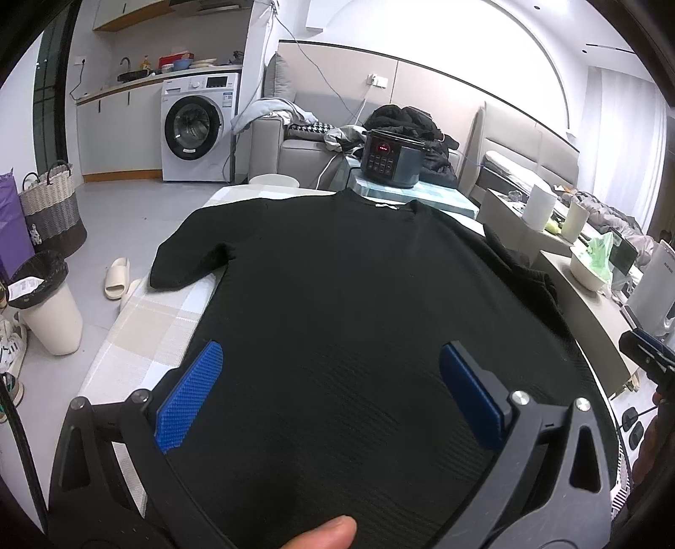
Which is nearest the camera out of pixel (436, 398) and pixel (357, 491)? pixel (357, 491)
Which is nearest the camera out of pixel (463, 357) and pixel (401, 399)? pixel (463, 357)
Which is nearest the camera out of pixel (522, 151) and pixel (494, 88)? pixel (494, 88)
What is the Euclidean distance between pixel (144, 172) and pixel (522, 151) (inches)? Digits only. 173.1
